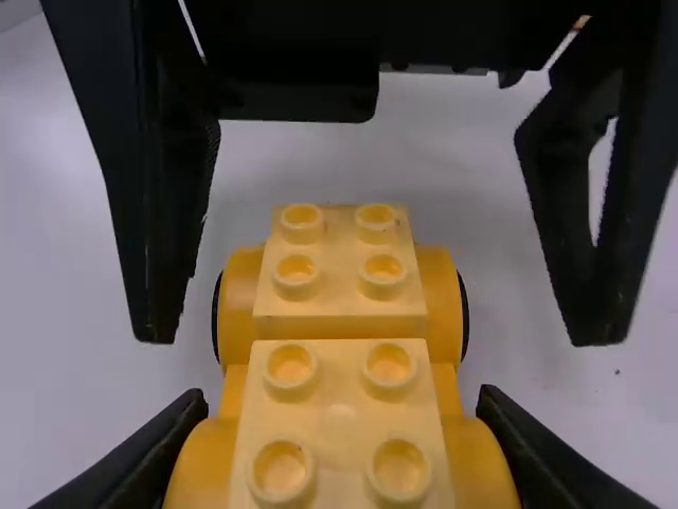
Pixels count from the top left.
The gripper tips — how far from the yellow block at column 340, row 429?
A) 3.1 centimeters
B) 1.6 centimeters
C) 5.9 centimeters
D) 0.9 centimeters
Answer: A)
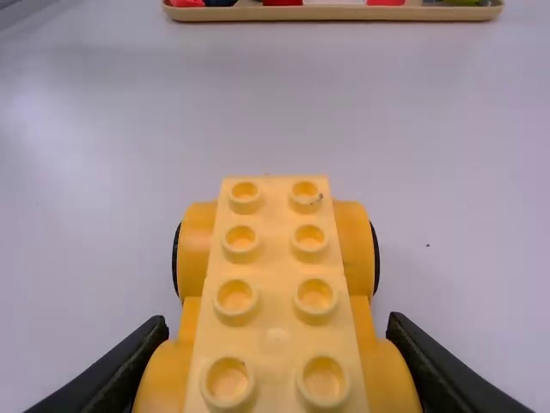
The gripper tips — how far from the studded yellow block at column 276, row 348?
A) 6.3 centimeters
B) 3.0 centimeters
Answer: B)
